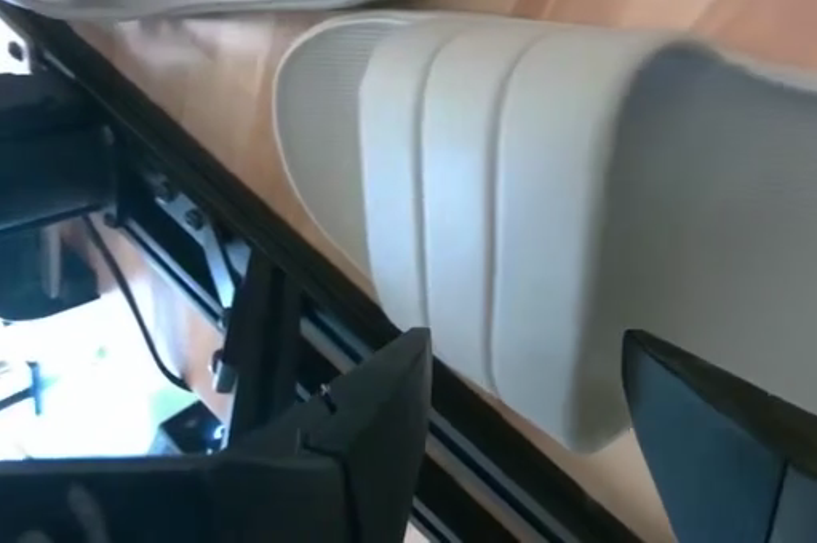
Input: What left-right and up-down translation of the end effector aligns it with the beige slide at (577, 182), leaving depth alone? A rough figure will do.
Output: right: 8 millimetres; up: 36 millimetres
